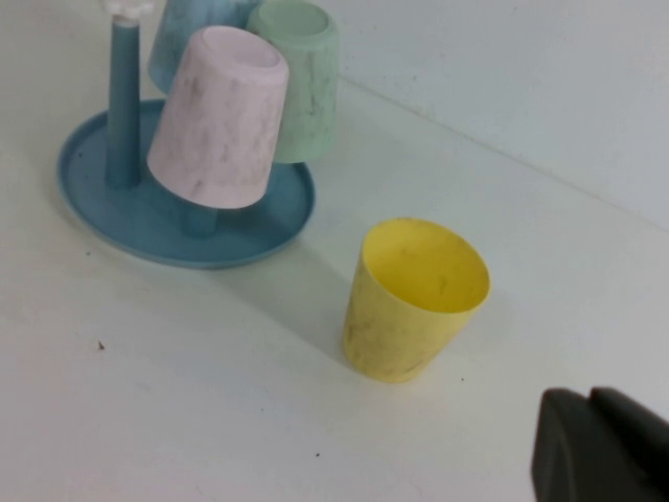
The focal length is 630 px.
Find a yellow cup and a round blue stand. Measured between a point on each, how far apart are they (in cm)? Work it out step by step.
Yellow cup: pixel (421, 282), depth ≈ 41.1 cm
Round blue stand: pixel (152, 224), depth ≈ 44.4 cm
Offset in the image plane ≈ 19.0 cm
Depth offset = 44.4 − 41.1 = 3.3 cm
Straight-line distance = √(offset in the image plane² + depth offset²) = √(19.0² + 3.3²) = 19.3 cm
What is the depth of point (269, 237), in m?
0.464
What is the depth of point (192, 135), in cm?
35.6
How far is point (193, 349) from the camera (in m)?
0.382
